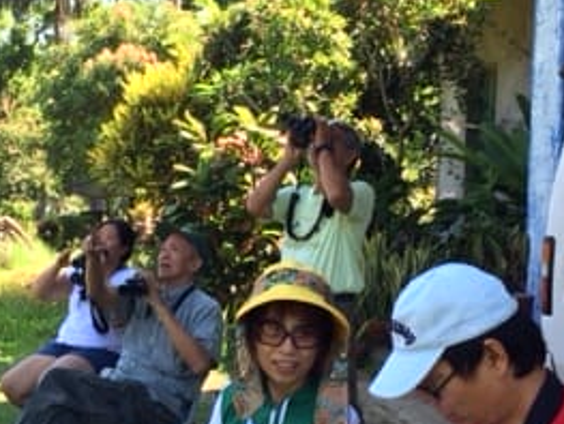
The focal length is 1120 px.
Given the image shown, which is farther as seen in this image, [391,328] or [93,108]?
[93,108]

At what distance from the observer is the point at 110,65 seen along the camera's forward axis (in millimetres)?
17526

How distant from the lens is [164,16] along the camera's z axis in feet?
68.5

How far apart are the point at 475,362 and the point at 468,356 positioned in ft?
0.06

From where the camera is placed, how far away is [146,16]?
20.8m

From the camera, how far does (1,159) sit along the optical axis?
23663 millimetres

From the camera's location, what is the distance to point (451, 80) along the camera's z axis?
1039 centimetres

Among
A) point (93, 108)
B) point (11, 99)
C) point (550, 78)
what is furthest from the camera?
point (11, 99)

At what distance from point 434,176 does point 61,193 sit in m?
14.1

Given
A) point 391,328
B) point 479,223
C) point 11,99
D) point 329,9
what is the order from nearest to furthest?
point 391,328, point 479,223, point 329,9, point 11,99

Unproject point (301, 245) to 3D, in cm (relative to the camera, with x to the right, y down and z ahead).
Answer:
(9, 16, 550)

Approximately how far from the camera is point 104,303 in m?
5.07

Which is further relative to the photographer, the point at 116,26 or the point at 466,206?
the point at 116,26

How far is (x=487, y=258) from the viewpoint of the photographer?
319 inches

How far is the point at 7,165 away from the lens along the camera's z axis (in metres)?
23.6

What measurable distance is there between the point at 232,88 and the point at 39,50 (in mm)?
24377

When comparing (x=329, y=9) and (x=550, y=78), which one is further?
(x=329, y=9)

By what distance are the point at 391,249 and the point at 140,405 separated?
478cm

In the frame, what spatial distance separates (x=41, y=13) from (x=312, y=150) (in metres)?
30.5

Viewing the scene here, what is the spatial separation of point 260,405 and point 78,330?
8.80 feet

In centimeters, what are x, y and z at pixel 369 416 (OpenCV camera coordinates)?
(53, 125, 689)

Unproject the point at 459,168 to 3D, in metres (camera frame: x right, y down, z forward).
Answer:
(1.76, -0.43, 11.65)

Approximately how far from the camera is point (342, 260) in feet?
17.8
